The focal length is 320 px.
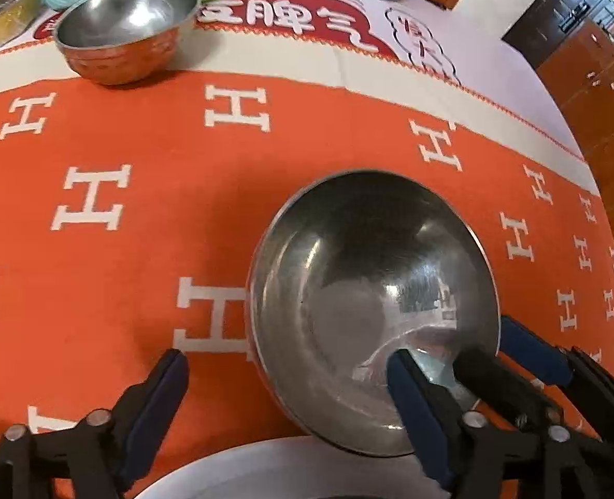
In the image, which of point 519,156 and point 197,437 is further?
point 519,156

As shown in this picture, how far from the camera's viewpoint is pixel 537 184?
1.013 ft

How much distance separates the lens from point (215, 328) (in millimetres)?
158

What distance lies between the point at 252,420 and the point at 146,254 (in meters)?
0.11

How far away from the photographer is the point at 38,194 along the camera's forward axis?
0.15 metres

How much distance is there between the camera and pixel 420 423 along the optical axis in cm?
7.7

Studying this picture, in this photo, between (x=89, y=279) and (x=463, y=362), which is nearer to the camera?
(x=463, y=362)

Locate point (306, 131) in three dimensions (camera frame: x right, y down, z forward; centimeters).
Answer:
(0.0, -8.5, 22.0)

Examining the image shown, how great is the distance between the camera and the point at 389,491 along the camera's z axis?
131mm

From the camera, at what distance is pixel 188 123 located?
196mm

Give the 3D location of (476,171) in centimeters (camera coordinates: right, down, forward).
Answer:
(16.2, -7.7, 26.9)

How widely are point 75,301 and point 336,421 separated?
0.15 m

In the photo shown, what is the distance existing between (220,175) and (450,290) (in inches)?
5.79

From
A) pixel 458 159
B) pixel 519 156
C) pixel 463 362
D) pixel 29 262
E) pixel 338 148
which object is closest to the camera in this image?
pixel 463 362

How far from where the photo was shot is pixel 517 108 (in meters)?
0.37

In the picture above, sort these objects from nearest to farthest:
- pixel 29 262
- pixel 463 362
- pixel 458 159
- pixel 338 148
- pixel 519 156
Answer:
pixel 463 362 → pixel 29 262 → pixel 338 148 → pixel 458 159 → pixel 519 156

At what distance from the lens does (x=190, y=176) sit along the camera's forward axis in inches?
7.21

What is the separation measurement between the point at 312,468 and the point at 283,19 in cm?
38.2

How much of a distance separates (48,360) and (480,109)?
46.4 cm

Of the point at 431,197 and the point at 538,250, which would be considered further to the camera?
the point at 538,250

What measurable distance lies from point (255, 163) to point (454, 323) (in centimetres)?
15.1

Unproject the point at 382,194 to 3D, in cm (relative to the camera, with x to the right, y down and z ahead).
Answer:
(3.5, -2.6, 14.3)

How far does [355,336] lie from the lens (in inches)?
5.44
